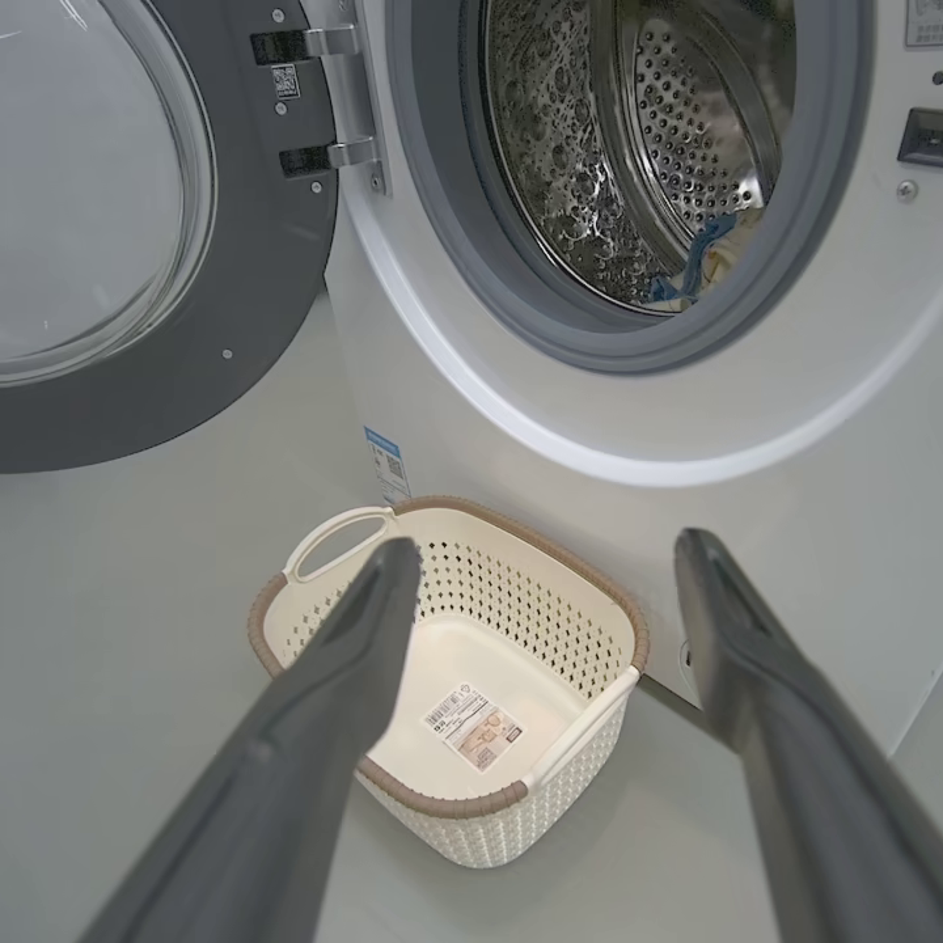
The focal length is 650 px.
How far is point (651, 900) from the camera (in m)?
0.461
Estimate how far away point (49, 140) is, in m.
0.381
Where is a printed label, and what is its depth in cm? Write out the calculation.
Location: (473, 724)
Edges: (444, 698), (502, 753)
Apparent size = √((502 - 444)² + (753 - 698)²) = 80 px
Physical size ≈ 7.3 cm
Distance = focal length · physical size / apparent size = 650 · 7.3 / 80 = 59.3 cm
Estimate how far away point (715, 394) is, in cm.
40.6
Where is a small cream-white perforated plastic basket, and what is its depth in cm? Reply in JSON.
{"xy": [531, 639], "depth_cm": 61.4}
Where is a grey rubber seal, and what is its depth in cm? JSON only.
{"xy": [607, 338], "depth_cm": 44.6}
